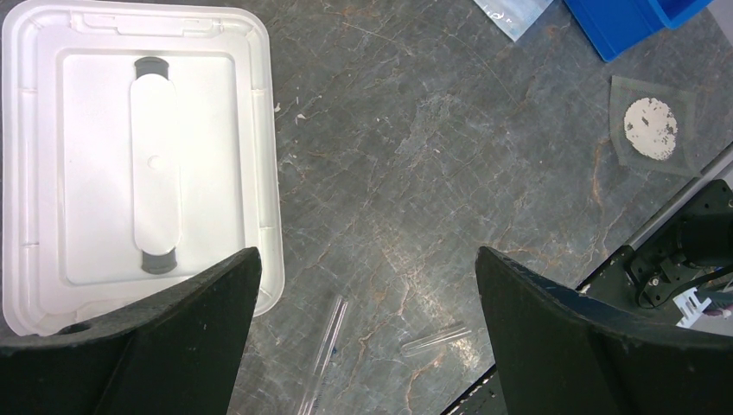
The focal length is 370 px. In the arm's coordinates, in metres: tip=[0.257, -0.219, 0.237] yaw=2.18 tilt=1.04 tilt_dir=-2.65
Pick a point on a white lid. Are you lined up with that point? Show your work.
White lid: pixel (141, 164)
Going straight down, the gripper lands at: (321, 260)
Error right in the picture ≈ -0.167 m
Error up in the picture ≈ 0.086 m
Picture right, in the arm's axes = (cos(yaw), sin(yaw)) = (cos(2.18), sin(2.18)) = (-0.572, 0.820)
Picture up, in the arm's axes = (-sin(yaw), cos(yaw)) = (-0.820, -0.572)
Move = error right * picture right + error up * picture up = -0.167 * (-0.572, 0.820) + 0.086 * (-0.820, -0.572) = (0.025, -0.186) m
Goal = tip + move = (0.257, -0.219) + (0.025, -0.186) = (0.282, -0.405) m
Length of the move = sqrt(0.025^2 + (-0.186)^2) = 0.188 m
Lined up (within 0.02 m)? 0.188 >= 0.02, so no
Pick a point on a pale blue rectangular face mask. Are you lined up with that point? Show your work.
Pale blue rectangular face mask: pixel (510, 16)
Going straight down, the gripper lands at: (321, 260)
Error right in the picture ≈ 0.220 m
Error up in the picture ≈ 0.291 m
Picture right, in the arm's axes = (cos(yaw), sin(yaw)) = (cos(2.18), sin(2.18)) = (-0.572, 0.820)
Picture up, in the arm's axes = (-sin(yaw), cos(yaw)) = (-0.820, -0.572)
Move = error right * picture right + error up * picture up = 0.220 * (-0.572, 0.820) + 0.291 * (-0.820, -0.572) = (-0.364, 0.014) m
Goal = tip + move = (0.257, -0.219) + (-0.364, 0.014) = (-0.107, -0.205) m
Length of the move = sqrt((-0.364)^2 + 0.014^2) = 0.364 m
Lined up (within 0.02 m)? 0.364 >= 0.02, so no
